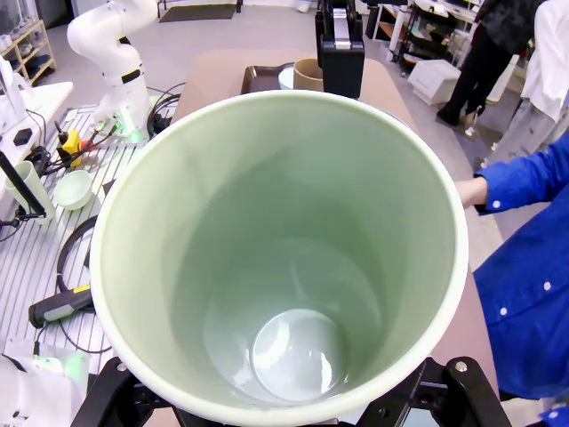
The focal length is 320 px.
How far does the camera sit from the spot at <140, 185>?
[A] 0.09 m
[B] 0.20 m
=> A
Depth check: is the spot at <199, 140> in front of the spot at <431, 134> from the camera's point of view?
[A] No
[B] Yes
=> B
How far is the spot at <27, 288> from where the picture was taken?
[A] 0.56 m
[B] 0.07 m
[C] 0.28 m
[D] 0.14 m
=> A
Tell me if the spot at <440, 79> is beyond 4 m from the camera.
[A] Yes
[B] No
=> B
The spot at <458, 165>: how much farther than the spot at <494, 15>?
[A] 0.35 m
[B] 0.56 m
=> B
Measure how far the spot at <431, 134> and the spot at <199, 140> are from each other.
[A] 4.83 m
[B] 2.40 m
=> B
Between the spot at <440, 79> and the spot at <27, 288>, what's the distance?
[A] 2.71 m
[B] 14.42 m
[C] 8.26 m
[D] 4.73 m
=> A
